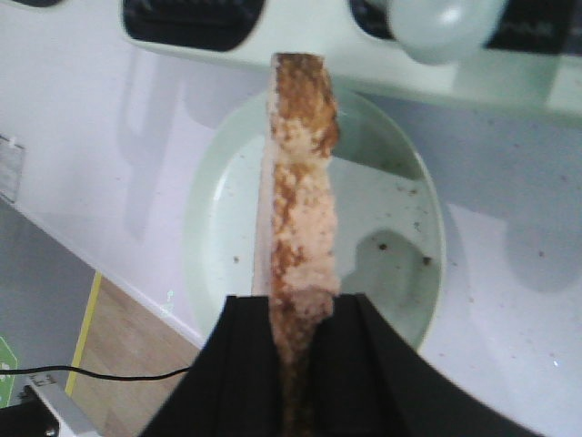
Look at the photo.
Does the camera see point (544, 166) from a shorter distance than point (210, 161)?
Yep.
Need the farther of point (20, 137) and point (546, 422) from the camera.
Point (20, 137).
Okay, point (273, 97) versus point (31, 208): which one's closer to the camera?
Point (273, 97).
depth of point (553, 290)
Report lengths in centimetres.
19.4 centimetres.
